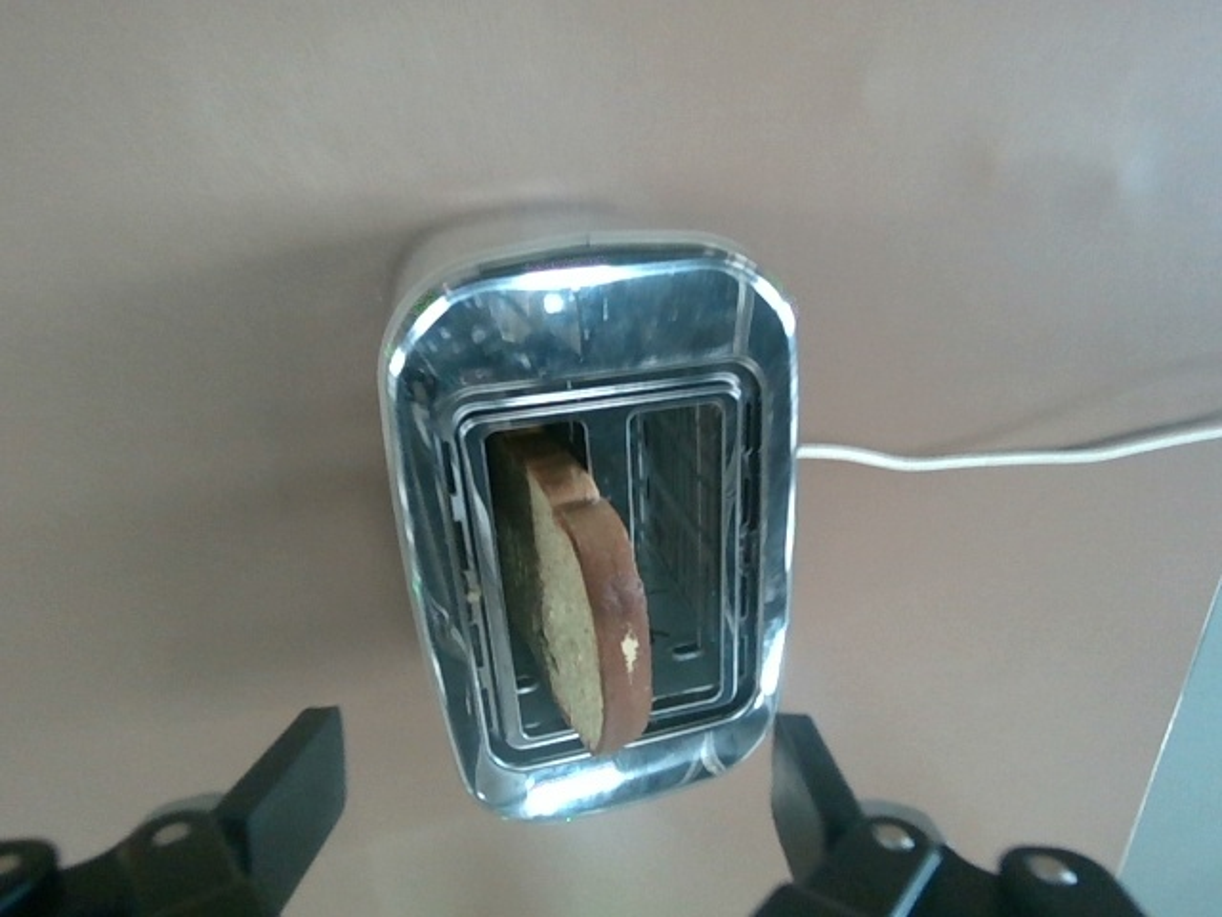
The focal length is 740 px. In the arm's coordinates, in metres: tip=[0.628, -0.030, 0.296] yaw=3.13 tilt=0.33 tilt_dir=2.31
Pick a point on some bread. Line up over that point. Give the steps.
Bread: pixel (575, 591)
Spot straight below the gripper: (505, 502)
Gap right in the image ≈ 0.018 m
Gap up in the image ≈ -0.016 m
Image right, in the arm's axes = (cos(yaw), sin(yaw)) = (cos(3.13), sin(3.13)) = (-1.000, 0.012)
Image up, in the arm's axes = (-sin(yaw), cos(yaw)) = (-0.012, -1.000)
Move = gap right · image right + gap up · image up = 0.018 · (-1.000, 0.012) + (-0.016) · (-0.012, -1.000) = (-0.018, 0.016) m
Goal = tip + move = (0.628, -0.030) + (-0.018, 0.016) = (0.610, -0.014) m
Length of the move = √((-0.018)² + 0.016²) = 0.024 m
Already lined up (within 0.02 m)? 0.024 ≥ 0.02, so no
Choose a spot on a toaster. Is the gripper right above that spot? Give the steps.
Toaster: pixel (642, 344)
Spot straight below the gripper: (505, 502)
Gap right in the image ≈ 0.049 m
Gap up in the image ≈ 0.061 m
Image right, in the arm's axes = (cos(yaw), sin(yaw)) = (cos(3.13), sin(3.13)) = (-1.000, 0.012)
Image up, in the arm's axes = (-sin(yaw), cos(yaw)) = (-0.012, -1.000)
Move = gap right · image right + gap up · image up = 0.049 · (-1.000, 0.012) + 0.061 · (-0.012, -1.000) = (-0.050, -0.060) m
Goal = tip + move = (0.628, -0.030) + (-0.050, -0.060) = (0.578, -0.090) m
Length of the move = √((-0.050)² + (-0.060)²) = 0.078 m
Lined up (within 0.02 m)? 0.078 ≥ 0.02, so no
